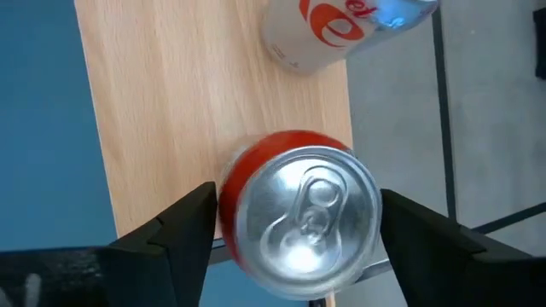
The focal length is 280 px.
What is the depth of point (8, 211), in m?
0.276
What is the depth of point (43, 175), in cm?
28.5
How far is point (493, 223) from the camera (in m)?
1.440
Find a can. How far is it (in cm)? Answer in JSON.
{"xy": [300, 197], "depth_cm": 8.7}
